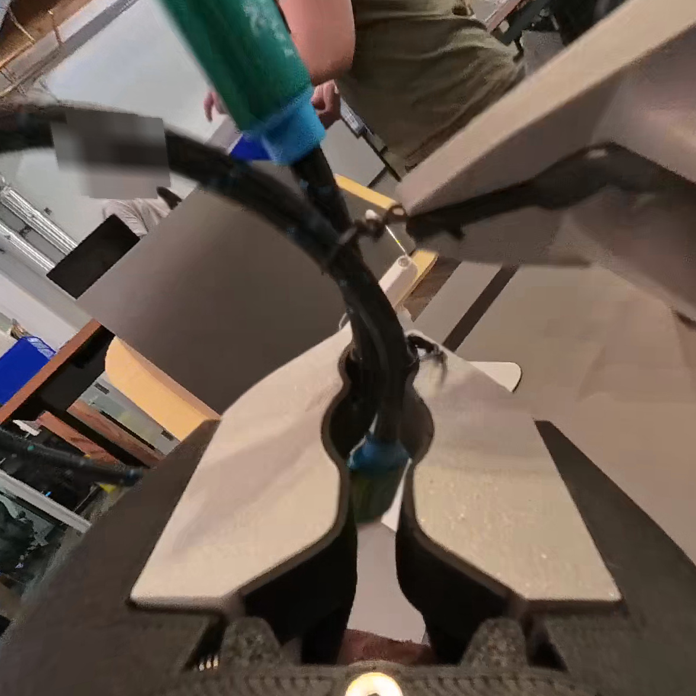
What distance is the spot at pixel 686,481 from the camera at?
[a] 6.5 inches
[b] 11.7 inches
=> b
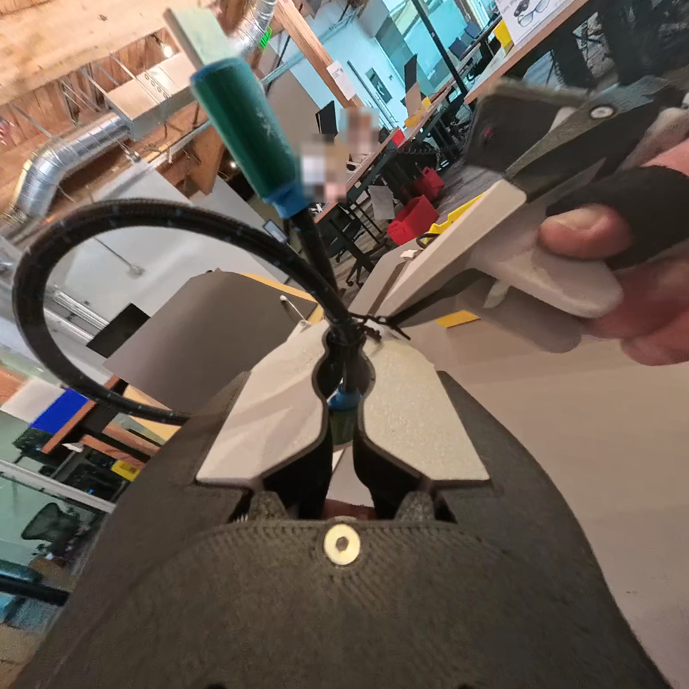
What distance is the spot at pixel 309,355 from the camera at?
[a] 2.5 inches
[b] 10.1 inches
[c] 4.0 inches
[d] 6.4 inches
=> c
